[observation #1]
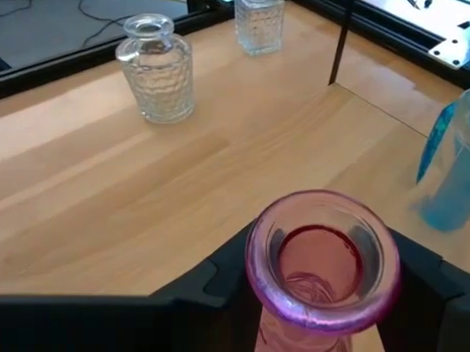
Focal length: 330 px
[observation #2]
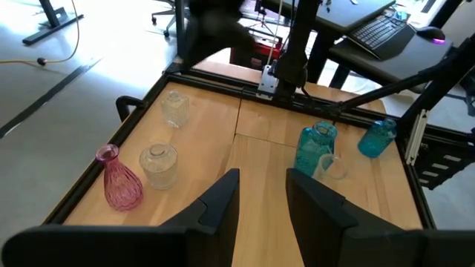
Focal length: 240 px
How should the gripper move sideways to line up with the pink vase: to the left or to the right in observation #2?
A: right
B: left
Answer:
B
